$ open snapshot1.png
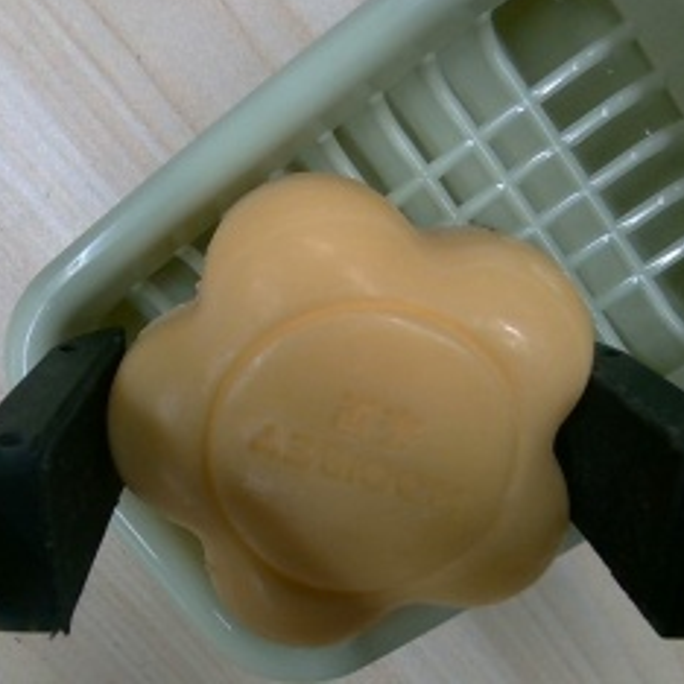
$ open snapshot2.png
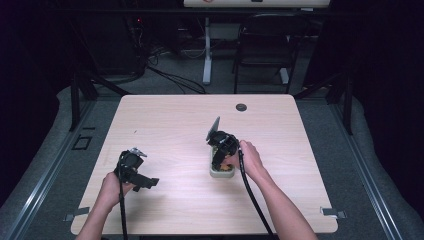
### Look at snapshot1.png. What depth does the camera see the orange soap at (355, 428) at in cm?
Around 7.2 centimeters

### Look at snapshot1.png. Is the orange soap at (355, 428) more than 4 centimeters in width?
Yes

